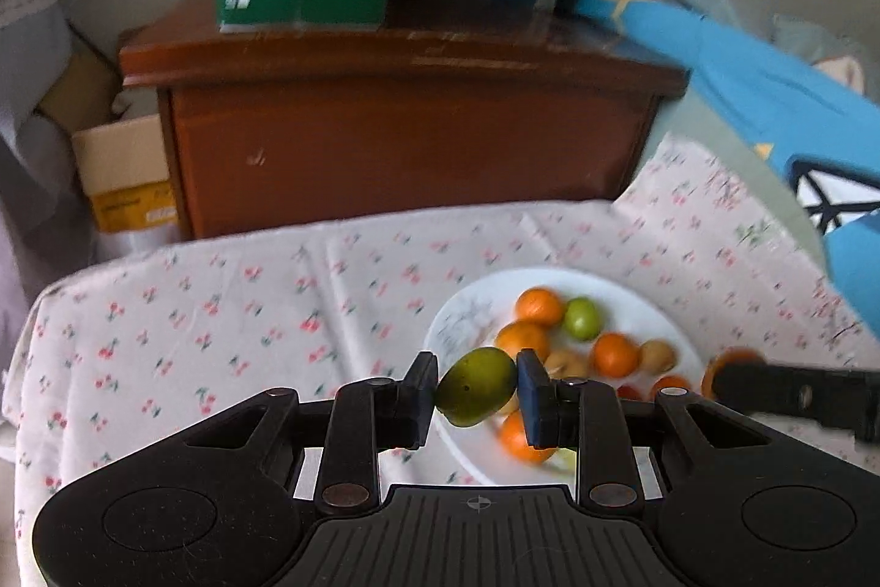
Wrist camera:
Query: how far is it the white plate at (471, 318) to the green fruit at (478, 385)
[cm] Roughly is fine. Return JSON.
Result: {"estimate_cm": 18}
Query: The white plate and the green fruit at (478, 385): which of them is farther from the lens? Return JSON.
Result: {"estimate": "white plate"}
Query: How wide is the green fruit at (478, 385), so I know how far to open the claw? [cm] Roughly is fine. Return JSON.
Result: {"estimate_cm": 3}
